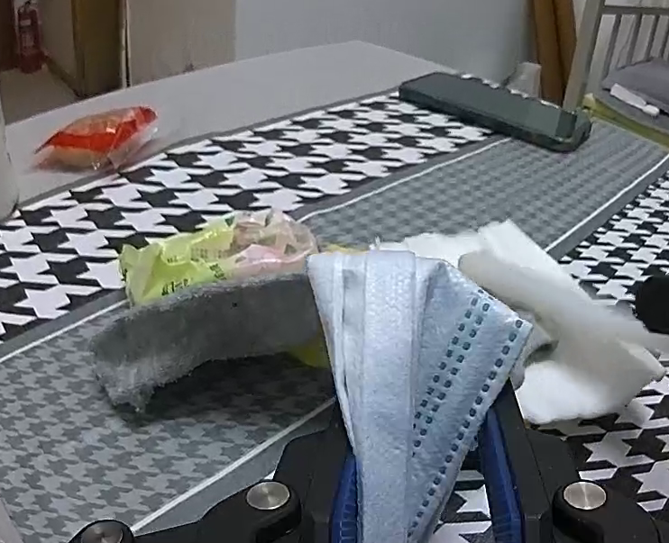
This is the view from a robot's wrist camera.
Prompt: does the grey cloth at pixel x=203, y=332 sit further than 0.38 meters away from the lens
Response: No

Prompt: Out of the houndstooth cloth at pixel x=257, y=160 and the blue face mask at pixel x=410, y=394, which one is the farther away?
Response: The houndstooth cloth

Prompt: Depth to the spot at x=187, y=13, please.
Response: 1.484 meters

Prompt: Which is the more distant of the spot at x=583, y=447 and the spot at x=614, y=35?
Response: The spot at x=614, y=35

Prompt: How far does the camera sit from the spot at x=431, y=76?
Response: 0.497 meters

